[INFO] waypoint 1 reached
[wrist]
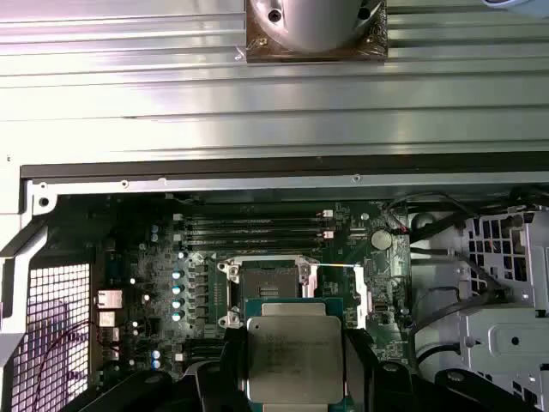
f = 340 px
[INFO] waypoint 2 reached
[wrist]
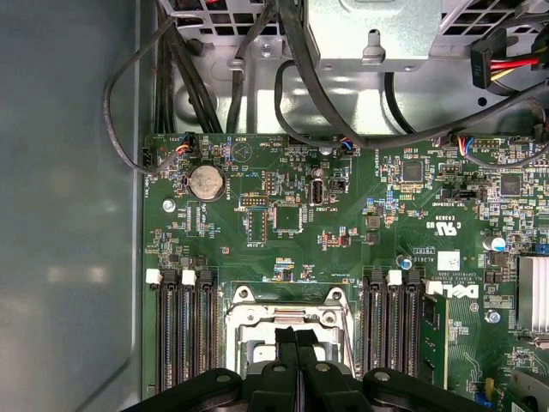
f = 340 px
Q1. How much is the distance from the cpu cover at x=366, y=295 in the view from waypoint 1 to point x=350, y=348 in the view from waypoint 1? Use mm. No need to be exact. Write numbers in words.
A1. one hundred fifty-six millimetres

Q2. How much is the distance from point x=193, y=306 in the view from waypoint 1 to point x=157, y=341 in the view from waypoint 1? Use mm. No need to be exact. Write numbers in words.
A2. forty-nine millimetres

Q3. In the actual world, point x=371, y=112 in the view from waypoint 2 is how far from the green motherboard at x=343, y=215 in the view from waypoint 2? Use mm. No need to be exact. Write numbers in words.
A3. seventy millimetres

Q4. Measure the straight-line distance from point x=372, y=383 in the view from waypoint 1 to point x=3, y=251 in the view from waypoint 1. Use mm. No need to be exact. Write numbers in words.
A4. two hundred twenty-three millimetres

